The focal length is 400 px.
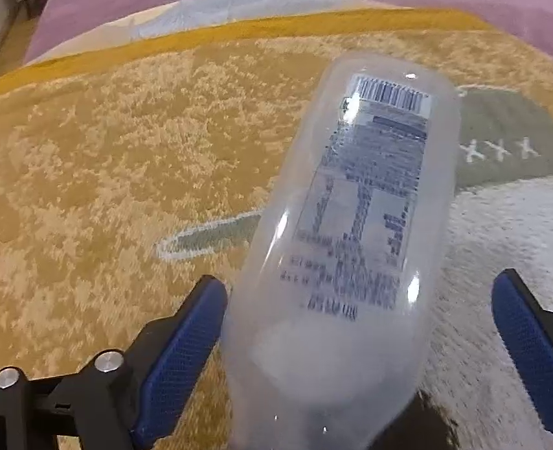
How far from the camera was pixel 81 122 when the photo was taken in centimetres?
17.4

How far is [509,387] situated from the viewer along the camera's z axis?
0.120m

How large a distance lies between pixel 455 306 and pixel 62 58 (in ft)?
0.790

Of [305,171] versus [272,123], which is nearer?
[305,171]

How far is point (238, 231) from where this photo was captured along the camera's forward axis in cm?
15.0

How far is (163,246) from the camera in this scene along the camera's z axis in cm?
14.8

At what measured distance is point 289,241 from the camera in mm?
120

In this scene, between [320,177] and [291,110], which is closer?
[320,177]

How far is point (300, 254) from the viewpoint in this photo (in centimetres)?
11.8

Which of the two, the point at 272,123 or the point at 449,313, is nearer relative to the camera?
the point at 449,313

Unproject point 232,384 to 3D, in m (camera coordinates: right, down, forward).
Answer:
(-0.015, 0.048, 0.115)

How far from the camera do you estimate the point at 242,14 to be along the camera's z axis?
0.216 m

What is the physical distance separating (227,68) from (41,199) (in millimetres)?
111

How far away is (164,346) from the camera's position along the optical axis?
88mm

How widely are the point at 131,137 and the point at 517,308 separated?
0.163 metres

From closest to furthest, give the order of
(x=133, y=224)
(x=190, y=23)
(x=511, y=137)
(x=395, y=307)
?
(x=395, y=307) → (x=133, y=224) → (x=511, y=137) → (x=190, y=23)

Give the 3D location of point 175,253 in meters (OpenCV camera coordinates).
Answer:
(-0.038, 0.011, 0.147)

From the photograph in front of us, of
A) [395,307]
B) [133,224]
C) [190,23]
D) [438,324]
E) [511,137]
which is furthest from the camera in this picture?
[190,23]

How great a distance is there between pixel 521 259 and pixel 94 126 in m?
0.200

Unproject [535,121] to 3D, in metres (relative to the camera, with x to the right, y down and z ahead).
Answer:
(0.140, -0.054, 0.178)

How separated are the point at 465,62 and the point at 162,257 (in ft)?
0.622

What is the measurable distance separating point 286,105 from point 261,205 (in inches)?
2.13

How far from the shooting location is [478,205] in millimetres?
156
